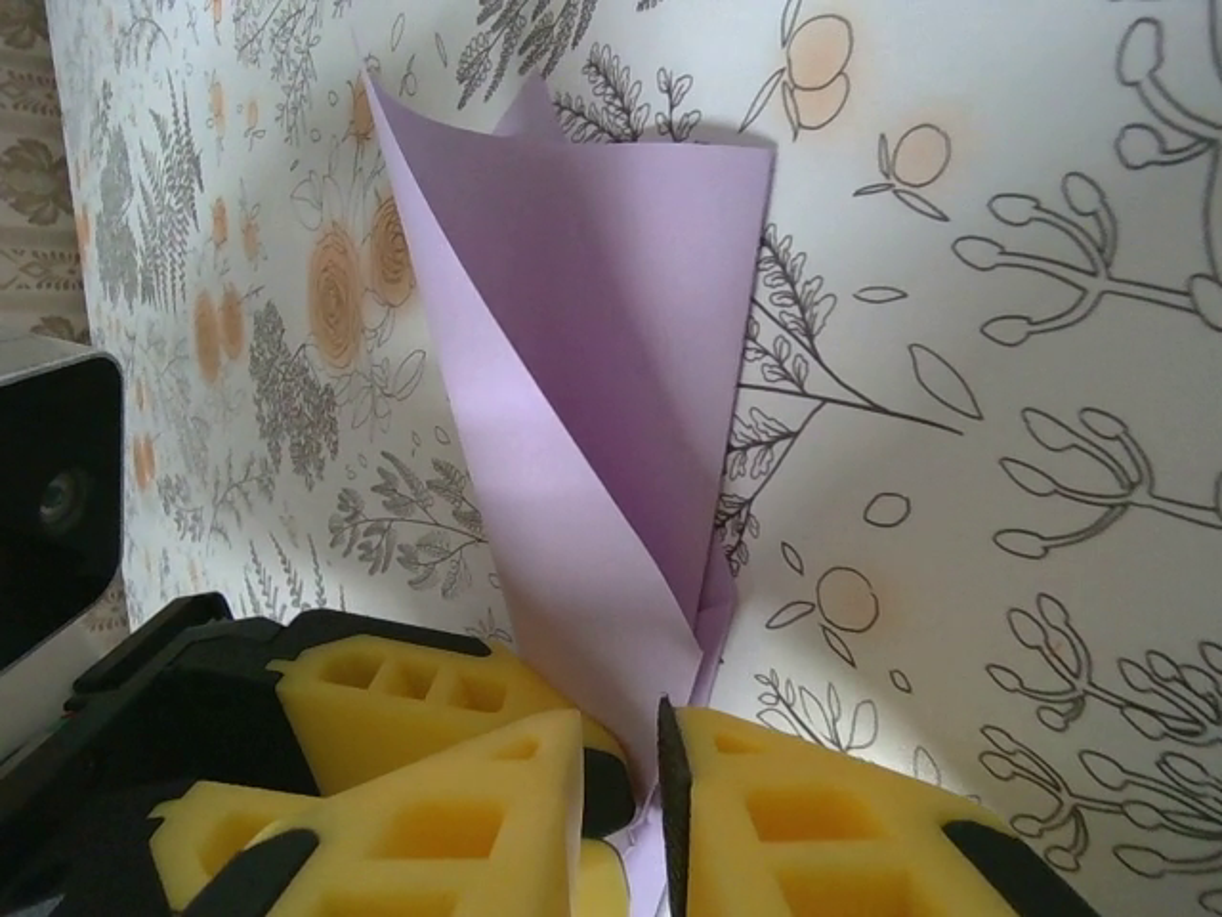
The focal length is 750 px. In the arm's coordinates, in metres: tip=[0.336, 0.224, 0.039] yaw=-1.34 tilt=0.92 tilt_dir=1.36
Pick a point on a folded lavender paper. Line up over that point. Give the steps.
Folded lavender paper: at (575, 383)
Going straight down, the gripper lands at: (762, 684)
Error right in the image ≈ -0.030 m
Error up in the image ≈ 0.045 m
Image right, in the arm's axes = (cos(yaw), sin(yaw)) = (cos(-1.34), sin(-1.34)) = (0.229, -0.973)
Image up, in the arm's axes = (-sin(yaw), cos(yaw)) = (0.973, 0.229)
Move = error right · image right + error up · image up = -0.030 · (0.229, -0.973) + 0.045 · (0.973, 0.229) = (0.037, 0.039) m
Target = tip + move = (0.336, 0.224) + (0.037, 0.039) = (0.373, 0.263) m
Distance to move = √(0.037² + 0.039²) = 0.054 m
Already lined up (within 0.02 m)? 0.054 ≥ 0.02, so no
